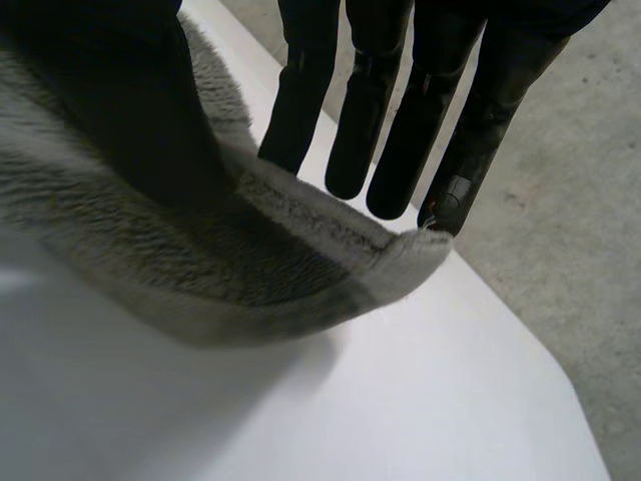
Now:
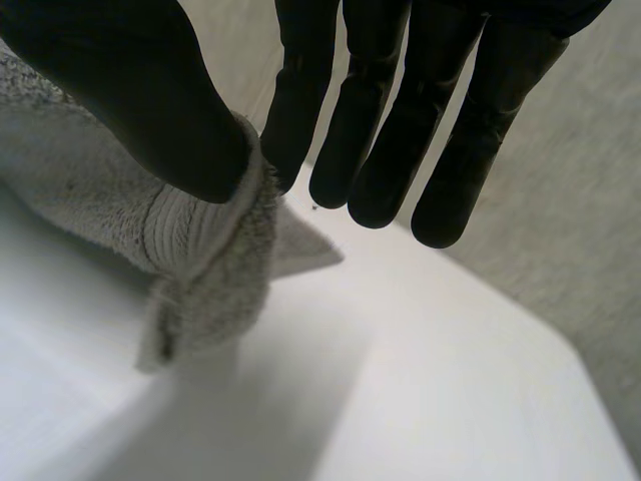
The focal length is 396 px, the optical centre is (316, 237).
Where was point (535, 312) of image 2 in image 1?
[535, 331]
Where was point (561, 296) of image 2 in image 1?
[569, 320]
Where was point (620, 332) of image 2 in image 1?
[623, 373]
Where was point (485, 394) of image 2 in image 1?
[489, 400]
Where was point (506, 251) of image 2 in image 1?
[522, 257]
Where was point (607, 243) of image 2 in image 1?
[636, 273]
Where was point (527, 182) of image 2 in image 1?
[566, 187]
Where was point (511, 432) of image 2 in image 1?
[515, 452]
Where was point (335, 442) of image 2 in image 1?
[308, 409]
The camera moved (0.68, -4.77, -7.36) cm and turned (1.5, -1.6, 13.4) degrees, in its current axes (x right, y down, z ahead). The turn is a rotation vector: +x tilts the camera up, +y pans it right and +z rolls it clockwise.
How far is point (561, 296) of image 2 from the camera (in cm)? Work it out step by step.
Match in image 1: (569, 320)
Lens distortion: small
Corrected for the turn = (569, 320) rotated by (-1.5, 1.6, -13.4) degrees = (600, 269)
Disparity in x = 600 - 561 = 39 px
Pixels from centre = 600 - 316 = 284 px
Depth = (focal length * move right - pixels from centre * move ahead) / disparity = (396 * 0.68 - 284 * (-7.36)) / 39 = (269.28 - (-2090.24)) / 39 = 2359.52 / 39 = 60.5 cm
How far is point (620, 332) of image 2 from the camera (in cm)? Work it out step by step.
Match in image 1: (623, 373)
Lens distortion: small
Corrected for the turn = (623, 373) rotated by (-1.5, 1.6, -13.4) degrees = (669, 309)
Disparity in x = 669 - 620 = 49 px
Pixels from centre = 669 - 316 = 353 px
Depth = (focal length * move right - pixels from centre * move ahead) / disparity = (396 * 0.68 - 353 * (-7.36)) / 49 = (269.28 - (-2598.08)) / 49 = 2867.36 / 49 = 58.5 cm
